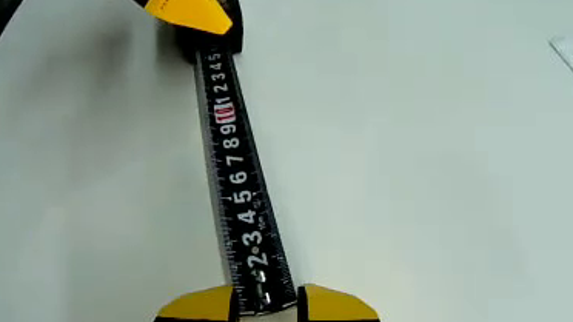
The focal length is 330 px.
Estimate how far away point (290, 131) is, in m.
0.176
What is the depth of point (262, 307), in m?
0.102
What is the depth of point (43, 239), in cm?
14.0
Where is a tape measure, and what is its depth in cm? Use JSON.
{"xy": [247, 224], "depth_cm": 12.4}
